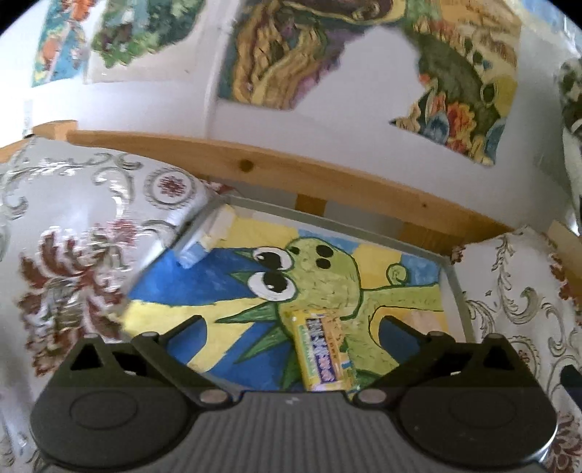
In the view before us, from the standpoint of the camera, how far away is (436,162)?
426 mm

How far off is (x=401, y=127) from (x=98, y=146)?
529 millimetres

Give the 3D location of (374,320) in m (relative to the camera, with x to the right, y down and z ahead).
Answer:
(0.095, 0.079, 0.300)

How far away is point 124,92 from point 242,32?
24.7 cm

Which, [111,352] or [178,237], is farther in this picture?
[178,237]

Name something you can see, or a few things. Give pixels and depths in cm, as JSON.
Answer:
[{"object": "yellow snack packet", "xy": [322, 351], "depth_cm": 24.4}, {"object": "grey tray", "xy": [459, 291], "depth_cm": 31.9}, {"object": "wooden rail", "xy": [291, 175], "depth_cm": 39.0}]

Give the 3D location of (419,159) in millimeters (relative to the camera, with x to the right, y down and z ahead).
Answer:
(225, -167, 427)

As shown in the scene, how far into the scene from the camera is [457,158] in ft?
1.372

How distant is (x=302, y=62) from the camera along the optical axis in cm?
35.6

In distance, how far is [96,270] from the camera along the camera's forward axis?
223 mm

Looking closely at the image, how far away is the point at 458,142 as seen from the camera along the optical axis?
1.322ft

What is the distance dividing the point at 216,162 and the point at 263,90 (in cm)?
14.3

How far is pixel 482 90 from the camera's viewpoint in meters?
0.342

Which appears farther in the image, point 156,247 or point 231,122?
point 231,122

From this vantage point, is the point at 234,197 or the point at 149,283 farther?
the point at 234,197

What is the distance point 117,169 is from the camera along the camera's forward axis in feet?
0.882

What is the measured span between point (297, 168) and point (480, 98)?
383mm

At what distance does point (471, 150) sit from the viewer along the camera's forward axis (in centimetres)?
40.6
